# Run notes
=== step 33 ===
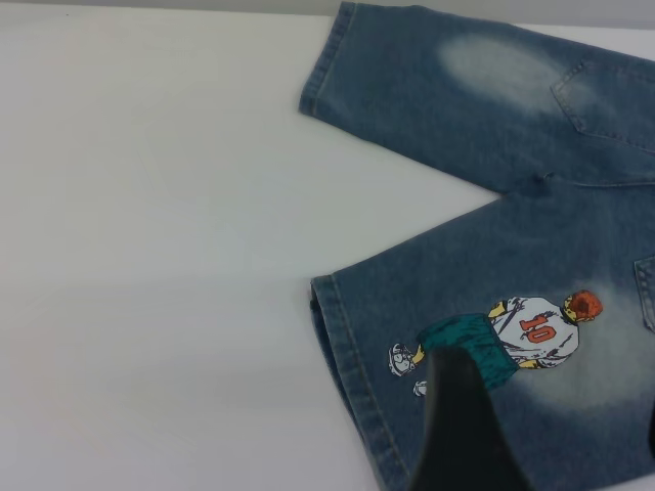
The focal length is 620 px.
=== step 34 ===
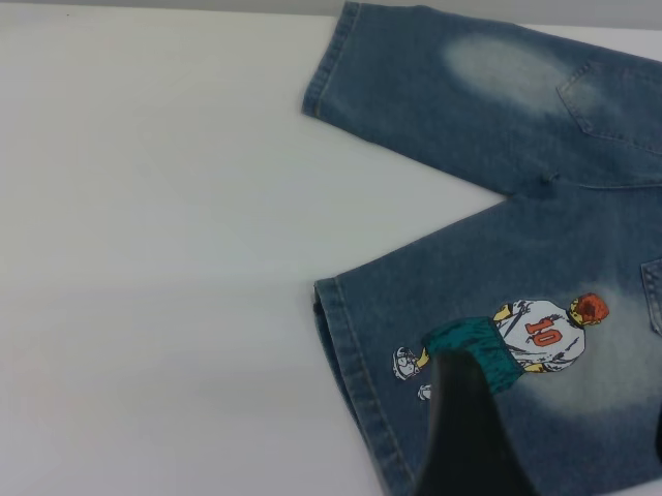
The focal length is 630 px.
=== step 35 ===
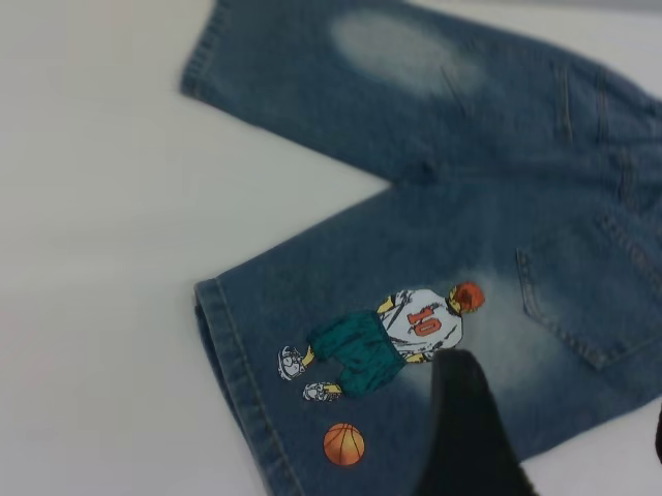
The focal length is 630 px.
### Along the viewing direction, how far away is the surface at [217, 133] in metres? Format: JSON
{"answer_m": 0.558}

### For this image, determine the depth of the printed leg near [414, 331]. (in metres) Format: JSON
{"answer_m": 0.487}

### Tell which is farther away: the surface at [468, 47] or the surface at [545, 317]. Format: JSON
{"answer": "surface at [468, 47]"}

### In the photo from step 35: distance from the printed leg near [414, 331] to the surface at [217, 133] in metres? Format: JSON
{"answer_m": 0.244}

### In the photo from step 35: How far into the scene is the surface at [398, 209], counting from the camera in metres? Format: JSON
{"answer_m": 0.544}

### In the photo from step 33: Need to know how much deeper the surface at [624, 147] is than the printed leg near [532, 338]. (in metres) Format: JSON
{"answer_m": 0.124}

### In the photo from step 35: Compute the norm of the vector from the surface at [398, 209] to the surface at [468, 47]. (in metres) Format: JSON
{"answer_m": 0.239}

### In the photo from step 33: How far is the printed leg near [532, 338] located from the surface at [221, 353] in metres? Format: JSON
{"answer_m": 0.234}

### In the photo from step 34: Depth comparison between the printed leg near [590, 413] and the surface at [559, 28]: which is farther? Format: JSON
{"answer": "surface at [559, 28]"}

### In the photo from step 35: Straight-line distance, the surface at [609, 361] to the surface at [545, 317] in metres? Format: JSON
{"answer_m": 0.059}

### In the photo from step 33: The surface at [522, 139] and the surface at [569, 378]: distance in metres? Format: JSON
{"answer_m": 0.249}

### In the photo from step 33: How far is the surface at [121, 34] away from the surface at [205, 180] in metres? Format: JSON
{"answer_m": 0.216}

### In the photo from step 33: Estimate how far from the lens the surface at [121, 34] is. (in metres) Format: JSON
{"answer_m": 0.649}

